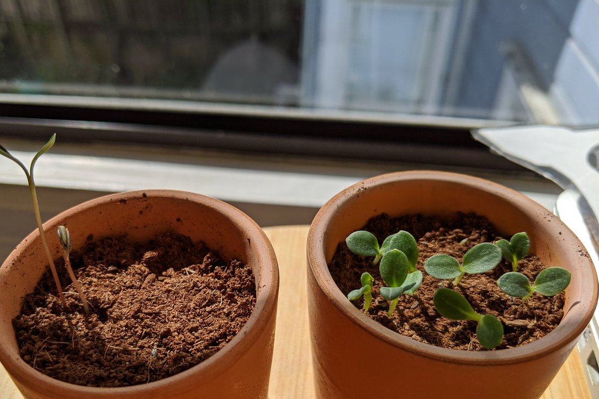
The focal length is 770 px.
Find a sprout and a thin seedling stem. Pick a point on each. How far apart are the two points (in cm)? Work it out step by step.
Sprout: at (33, 198), depth ≈ 20.1 cm
Thin seedling stem: at (44, 241), depth ≈ 20.4 cm
Gap in the image plane ≈ 1.1 cm
Depth gap = 20.4 - 20.1 = 0.3 cm
Distance = sqrt(gap in the image plane^2 + depth gap^2) = sqrt(1.1^2 + 0.3^2) = 1.1 cm
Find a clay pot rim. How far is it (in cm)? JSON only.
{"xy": [169, 382], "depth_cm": 17.3}
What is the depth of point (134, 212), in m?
0.231
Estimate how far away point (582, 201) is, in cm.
25.3
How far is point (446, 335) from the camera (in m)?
0.198
